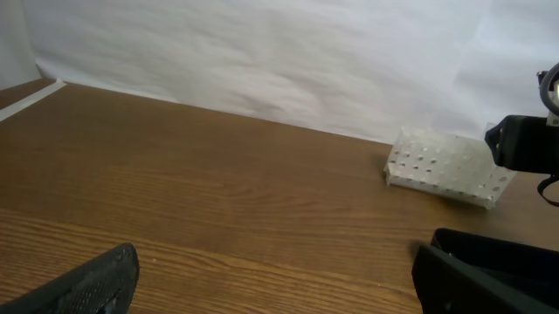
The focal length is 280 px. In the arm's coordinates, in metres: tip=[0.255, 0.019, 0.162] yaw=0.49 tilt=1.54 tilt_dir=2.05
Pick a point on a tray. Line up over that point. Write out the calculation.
Tray: at (512, 244)
Going straight down, the gripper lands: below the picture
Gap right in the picture: about 0.298 m
Gap up in the picture: about 0.193 m
Picture right, in the arm's axes = (cos(yaw), sin(yaw)) = (cos(0.49), sin(0.49)) = (0.882, 0.471)
Picture up, in the arm's axes = (-sin(yaw), cos(yaw)) = (-0.471, 0.882)
Move = gap right * picture right + gap up * picture up = 0.298 * (0.882, 0.471) + 0.193 * (-0.471, 0.882) = (0.172, 0.311) m
Goal = tip + move = (0.255, 0.019) + (0.172, 0.311) = (0.427, 0.330) m
Distance to move = sqrt(0.172^2 + 0.311^2) = 0.355 m
Lined up to begin with (within 0.02 m)? 0.355 >= 0.02, so no
